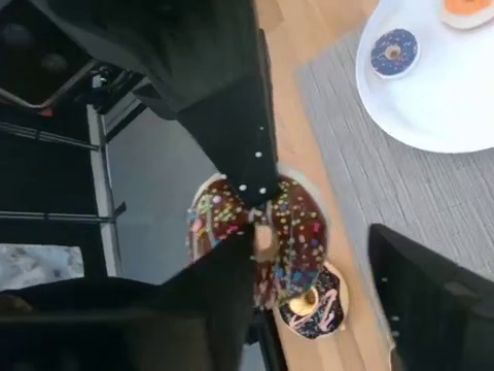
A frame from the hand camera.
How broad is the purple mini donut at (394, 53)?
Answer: roughly 5 centimetres
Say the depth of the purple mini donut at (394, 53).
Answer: About 33 centimetres from the camera.
